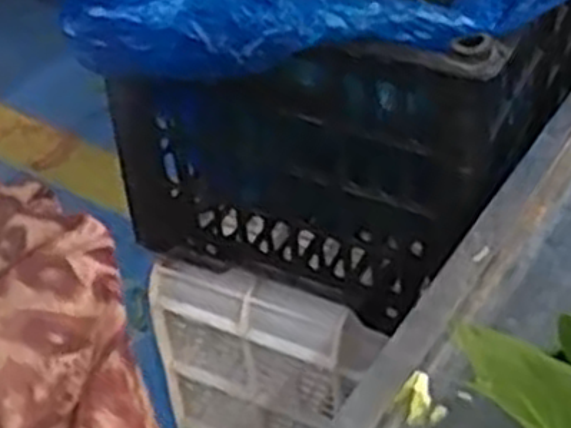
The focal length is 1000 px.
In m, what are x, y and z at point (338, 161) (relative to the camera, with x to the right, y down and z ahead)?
(0.040, -0.040, 0.744)

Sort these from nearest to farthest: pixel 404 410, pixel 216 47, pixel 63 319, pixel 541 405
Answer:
pixel 63 319 → pixel 541 405 → pixel 404 410 → pixel 216 47

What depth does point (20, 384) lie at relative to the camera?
0.31 metres

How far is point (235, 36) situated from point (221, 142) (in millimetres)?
167

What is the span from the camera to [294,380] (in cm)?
93.0

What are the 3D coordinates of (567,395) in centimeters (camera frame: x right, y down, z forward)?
(11.4, 7.3, 41.0)

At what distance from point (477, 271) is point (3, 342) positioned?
0.29 meters

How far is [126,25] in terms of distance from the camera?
68.0 centimetres

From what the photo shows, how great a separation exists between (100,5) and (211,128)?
140 millimetres

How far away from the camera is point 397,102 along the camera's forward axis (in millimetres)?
677

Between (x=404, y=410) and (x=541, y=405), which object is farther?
(x=404, y=410)

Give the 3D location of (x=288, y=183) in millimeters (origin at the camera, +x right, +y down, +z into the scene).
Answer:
(2, -25, 797)

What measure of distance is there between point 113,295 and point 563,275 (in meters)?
0.30

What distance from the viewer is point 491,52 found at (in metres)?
0.62

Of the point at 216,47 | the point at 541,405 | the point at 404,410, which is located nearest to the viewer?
the point at 541,405

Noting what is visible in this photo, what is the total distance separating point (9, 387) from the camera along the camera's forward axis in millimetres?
310

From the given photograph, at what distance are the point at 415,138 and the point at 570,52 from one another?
242mm

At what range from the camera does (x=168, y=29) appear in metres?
0.67

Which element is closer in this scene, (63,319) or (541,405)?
(63,319)

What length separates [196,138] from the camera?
2.698ft

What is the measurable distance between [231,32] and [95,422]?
1.340 feet

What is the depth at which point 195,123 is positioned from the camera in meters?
0.80
